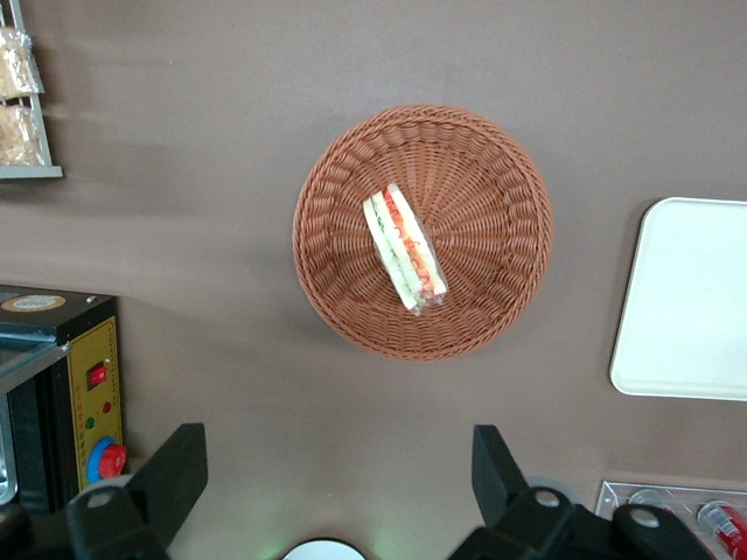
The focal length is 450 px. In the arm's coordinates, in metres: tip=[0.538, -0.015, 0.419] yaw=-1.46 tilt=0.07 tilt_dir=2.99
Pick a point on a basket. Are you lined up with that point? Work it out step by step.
Basket: pixel (470, 183)
Where the gripper would land: (370, 251)
Gap right in the picture: about 0.120 m
Gap up in the picture: about 0.080 m
Picture right, in the arm's axes = (cos(yaw), sin(yaw)) = (cos(-1.46), sin(-1.46)) = (0.111, -0.994)
Picture up, in the arm's axes = (-sin(yaw), cos(yaw)) = (0.994, 0.111)
Move = gap right * picture right + gap up * picture up = 0.120 * (0.111, -0.994) + 0.080 * (0.994, 0.111) = (0.093, -0.110) m
New position = tip + move = (0.538, -0.015) + (0.093, -0.110) = (0.631, -0.125) m
Length of the move = sqrt(0.093^2 + (-0.110)^2) = 0.144 m
Lined up (within 0.02 m)? 0.144 >= 0.02, so no
